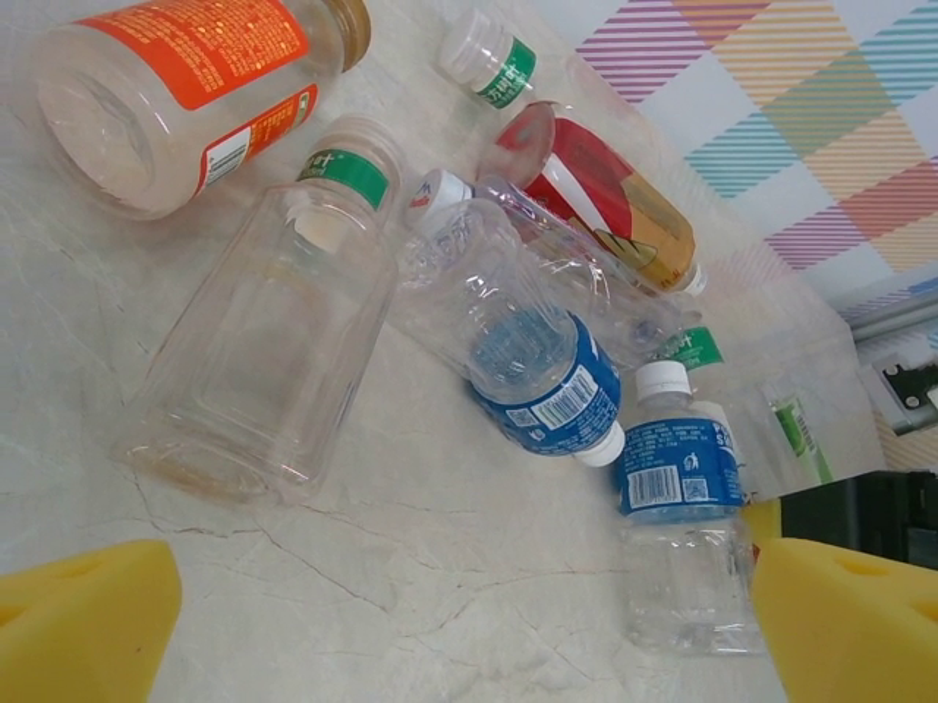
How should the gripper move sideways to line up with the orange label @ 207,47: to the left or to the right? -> Left.
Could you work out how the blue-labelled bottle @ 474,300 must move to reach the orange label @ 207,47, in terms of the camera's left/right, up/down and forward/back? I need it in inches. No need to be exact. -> Left: 3 inches, up: 3 inches, back: 2 inches.
